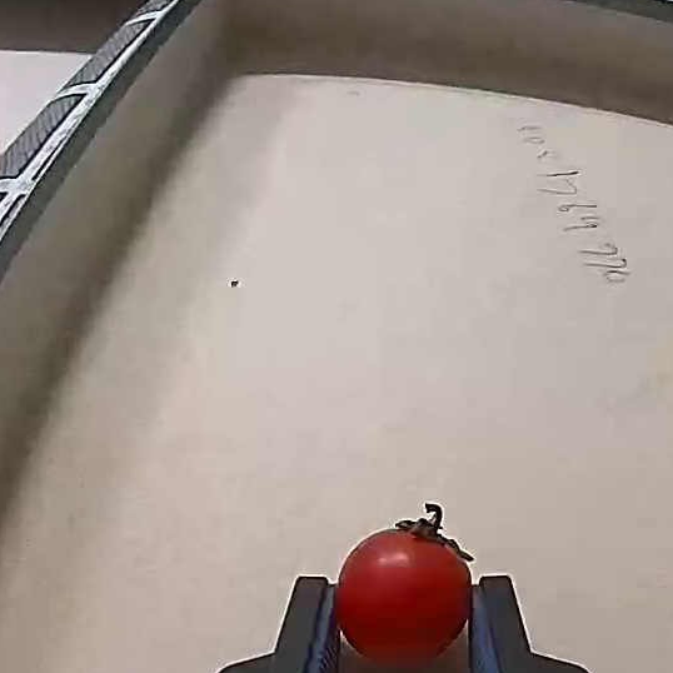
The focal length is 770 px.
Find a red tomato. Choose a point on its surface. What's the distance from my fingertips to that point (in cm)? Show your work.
Where the fingertips would meet: pixel (403, 604), depth ≈ 13.1 cm
Red tomato: pixel (399, 594), depth ≈ 11.1 cm
Ahead = object depth - fingertip depth = 11.1 - 13.1 = -2.0 cm
Right of the fingertips ≈ -0.1 cm
Down from the fingertips ≈ -0.7 cm
Total distance = √(ahead² + right² + down²) = √((-2.0)² + (-0.1)² + (-0.7)²) = 2.1 cm
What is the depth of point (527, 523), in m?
0.14
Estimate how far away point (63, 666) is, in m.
0.13
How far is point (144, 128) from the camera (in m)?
0.18
